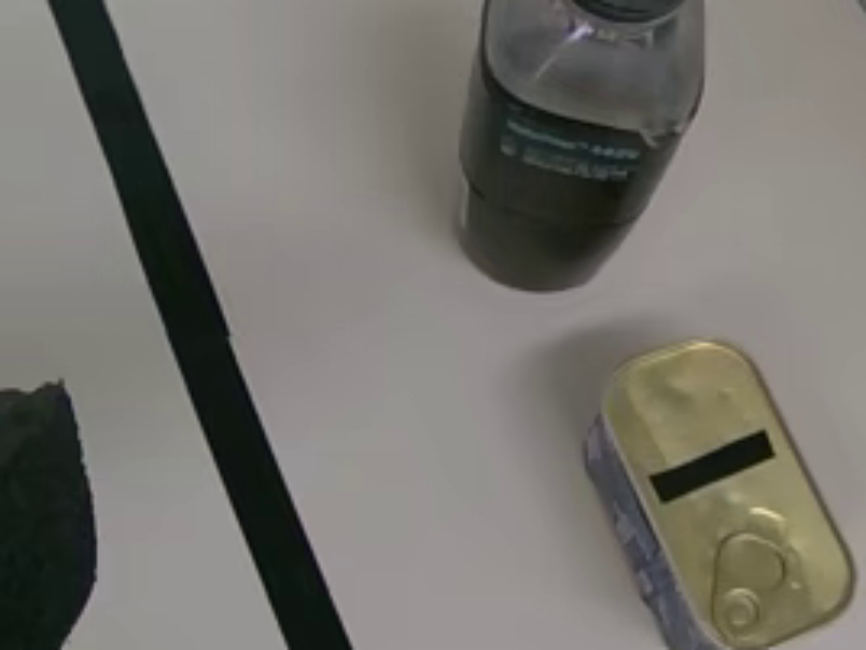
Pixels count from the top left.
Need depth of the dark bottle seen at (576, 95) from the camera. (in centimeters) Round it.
36 centimeters.
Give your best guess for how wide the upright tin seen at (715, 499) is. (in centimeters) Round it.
6 centimeters.
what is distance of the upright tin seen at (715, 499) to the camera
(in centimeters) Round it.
40 centimeters.
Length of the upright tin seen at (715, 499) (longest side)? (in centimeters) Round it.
10 centimeters.
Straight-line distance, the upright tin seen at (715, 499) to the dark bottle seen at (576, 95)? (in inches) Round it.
5 inches.
